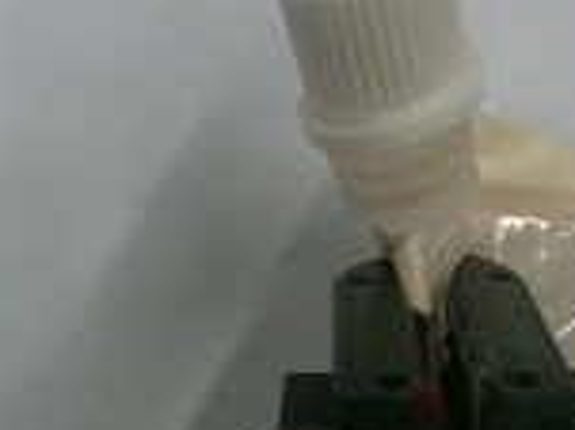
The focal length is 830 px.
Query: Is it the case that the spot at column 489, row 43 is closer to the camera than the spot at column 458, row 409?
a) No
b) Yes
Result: a
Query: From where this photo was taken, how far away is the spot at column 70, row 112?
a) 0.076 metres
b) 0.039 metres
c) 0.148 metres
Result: c
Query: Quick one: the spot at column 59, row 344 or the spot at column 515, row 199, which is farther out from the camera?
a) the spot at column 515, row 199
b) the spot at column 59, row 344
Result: b
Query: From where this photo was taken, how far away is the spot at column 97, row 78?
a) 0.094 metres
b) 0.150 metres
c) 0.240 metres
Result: b
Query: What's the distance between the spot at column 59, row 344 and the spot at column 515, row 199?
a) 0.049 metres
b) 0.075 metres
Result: b
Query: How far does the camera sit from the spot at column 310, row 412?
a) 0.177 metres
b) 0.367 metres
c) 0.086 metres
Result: c
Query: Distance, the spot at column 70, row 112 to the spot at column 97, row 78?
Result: 0.008 metres
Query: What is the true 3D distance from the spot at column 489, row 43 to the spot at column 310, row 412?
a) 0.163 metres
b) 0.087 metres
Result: b
